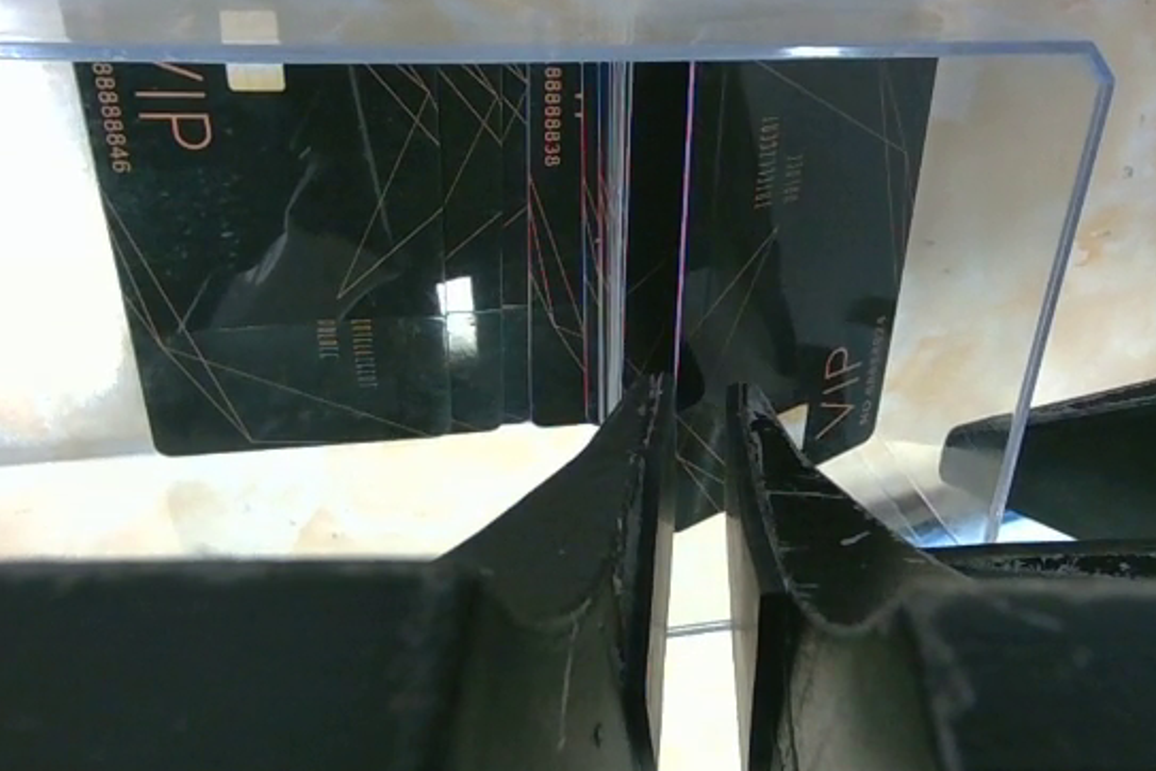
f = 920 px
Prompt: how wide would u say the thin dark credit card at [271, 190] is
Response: 0.053 m

